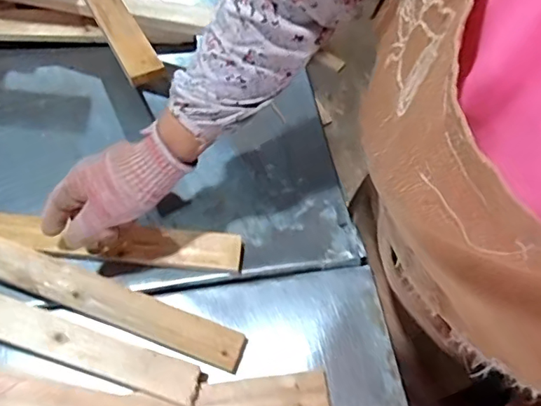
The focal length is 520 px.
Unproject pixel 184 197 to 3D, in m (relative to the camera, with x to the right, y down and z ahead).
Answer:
(-0.101, -0.006, 0.601)

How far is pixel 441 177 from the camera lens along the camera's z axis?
0.209 meters

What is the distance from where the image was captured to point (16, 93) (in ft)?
2.177

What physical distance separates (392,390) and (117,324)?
0.283 metres

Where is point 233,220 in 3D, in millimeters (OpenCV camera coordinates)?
(-44, 20, 591)

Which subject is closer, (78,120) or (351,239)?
(351,239)

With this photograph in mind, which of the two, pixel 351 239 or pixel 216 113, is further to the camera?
pixel 351 239

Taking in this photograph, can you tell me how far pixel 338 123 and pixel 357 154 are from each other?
0.375 ft

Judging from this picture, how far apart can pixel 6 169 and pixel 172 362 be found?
1.070 ft

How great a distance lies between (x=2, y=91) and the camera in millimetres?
667

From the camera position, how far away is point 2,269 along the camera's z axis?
50.3cm

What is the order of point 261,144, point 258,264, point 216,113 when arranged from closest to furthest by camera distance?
point 216,113, point 258,264, point 261,144

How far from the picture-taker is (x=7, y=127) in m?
0.637

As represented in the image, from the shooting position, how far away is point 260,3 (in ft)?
1.323

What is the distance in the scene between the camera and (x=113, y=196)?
18.14 inches

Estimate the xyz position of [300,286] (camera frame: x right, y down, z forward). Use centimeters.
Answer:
(3.0, 9.0, 56.0)

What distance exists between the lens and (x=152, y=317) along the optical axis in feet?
1.669

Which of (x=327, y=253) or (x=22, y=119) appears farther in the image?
(x=22, y=119)

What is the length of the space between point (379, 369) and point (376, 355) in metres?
0.014

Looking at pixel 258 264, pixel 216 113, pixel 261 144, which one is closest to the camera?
pixel 216 113

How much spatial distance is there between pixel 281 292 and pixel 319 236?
0.079 metres

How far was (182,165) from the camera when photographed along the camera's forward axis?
1.534ft
